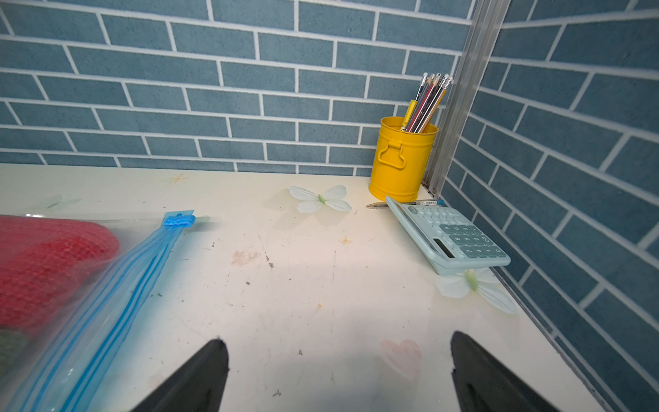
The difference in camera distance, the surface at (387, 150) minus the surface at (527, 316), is 12.0 centimetres.
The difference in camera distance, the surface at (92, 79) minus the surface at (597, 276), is 13.4 centimetres.
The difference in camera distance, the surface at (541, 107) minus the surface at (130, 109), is -10.1 centimetres.
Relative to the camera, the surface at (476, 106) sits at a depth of 42.0 centimetres.
